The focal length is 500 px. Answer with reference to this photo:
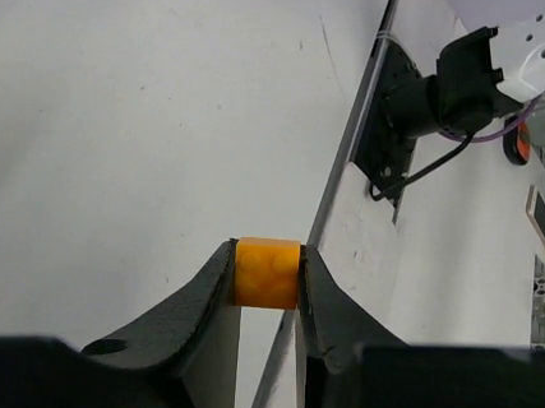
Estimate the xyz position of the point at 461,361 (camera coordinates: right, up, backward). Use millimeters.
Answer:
(13, -11, -33)

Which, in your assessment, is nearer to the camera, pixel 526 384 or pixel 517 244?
pixel 526 384

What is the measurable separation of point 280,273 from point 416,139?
1.810 ft

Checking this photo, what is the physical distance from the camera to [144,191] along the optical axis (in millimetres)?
345

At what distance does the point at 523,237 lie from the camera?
0.84 meters

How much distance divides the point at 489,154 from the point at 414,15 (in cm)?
26.7

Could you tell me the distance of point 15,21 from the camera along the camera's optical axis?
302mm

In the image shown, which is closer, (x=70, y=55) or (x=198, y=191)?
(x=70, y=55)

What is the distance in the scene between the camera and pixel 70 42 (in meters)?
0.32

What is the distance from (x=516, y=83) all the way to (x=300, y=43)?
0.676 ft

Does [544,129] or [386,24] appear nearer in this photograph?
[386,24]

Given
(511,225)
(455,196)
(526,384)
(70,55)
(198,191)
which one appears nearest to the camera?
(526,384)

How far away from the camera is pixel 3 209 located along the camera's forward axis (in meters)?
0.28

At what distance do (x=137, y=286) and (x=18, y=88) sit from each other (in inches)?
5.54

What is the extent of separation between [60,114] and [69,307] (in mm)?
119

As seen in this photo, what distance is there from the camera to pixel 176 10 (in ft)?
1.28

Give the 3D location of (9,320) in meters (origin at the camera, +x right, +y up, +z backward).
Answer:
(-0.142, -0.063, -0.275)

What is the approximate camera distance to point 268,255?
130 millimetres

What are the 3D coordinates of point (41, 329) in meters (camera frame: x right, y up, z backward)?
(-0.130, -0.071, -0.285)

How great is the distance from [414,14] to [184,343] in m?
0.68

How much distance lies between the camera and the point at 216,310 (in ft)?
0.31

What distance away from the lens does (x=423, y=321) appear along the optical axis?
1.895 feet

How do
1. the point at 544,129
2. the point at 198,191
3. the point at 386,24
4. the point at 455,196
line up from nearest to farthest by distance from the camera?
the point at 198,191, the point at 386,24, the point at 455,196, the point at 544,129
